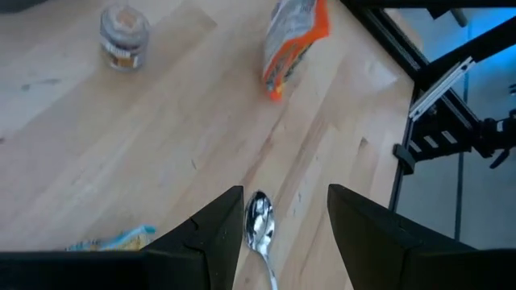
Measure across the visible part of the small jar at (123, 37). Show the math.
Actual span ≈ 4.0 cm
Edges: (101, 37), (148, 37)
Span in pixels = 148 - 101 = 47 px
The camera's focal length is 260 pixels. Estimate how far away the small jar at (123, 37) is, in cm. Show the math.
Depth = focal length * actual span / span in pixels = 260 * 4.0 / 47 = 22.1 cm
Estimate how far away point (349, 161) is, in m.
0.40
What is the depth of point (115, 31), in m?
0.22
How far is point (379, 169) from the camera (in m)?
0.43
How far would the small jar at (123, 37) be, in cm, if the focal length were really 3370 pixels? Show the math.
Depth = focal length * actual span / span in pixels = 3370 * 4.0 / 47 = 286.8 cm
